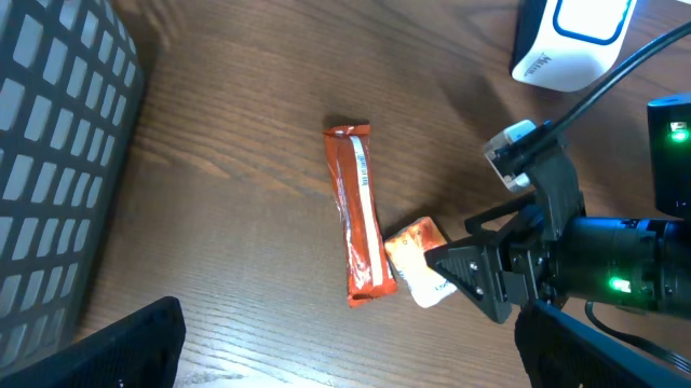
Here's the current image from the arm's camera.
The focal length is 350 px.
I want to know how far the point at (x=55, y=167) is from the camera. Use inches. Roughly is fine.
9in
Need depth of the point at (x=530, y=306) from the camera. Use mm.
90mm
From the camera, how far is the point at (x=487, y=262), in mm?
238mm
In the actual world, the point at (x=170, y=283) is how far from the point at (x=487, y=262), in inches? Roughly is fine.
11in
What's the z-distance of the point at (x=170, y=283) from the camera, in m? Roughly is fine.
0.34m
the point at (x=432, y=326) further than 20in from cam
no
